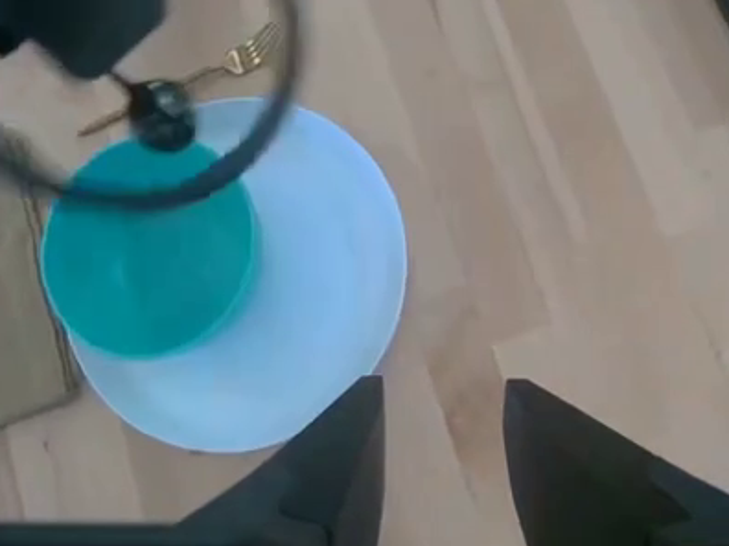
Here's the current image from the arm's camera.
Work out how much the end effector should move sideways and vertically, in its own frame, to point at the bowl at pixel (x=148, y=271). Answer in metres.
left 0.188 m and down 0.063 m
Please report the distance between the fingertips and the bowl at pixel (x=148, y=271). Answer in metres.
0.390 m
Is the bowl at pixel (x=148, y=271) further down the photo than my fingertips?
no
